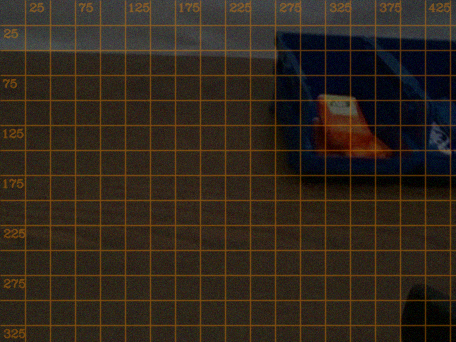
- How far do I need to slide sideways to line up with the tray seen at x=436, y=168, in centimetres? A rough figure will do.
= right 19
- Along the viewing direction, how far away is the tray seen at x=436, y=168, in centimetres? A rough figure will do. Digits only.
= 36
